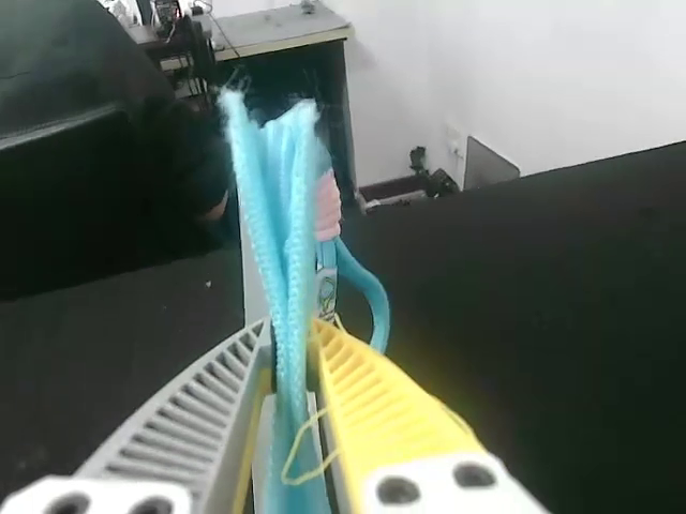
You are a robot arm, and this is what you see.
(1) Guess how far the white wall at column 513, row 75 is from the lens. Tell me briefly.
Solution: Close to 124.9 centimetres.
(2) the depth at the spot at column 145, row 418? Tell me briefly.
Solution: Roughly 9.2 centimetres from the viewpoint.
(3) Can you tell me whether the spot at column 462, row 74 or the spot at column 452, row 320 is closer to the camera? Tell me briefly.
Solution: The spot at column 452, row 320.
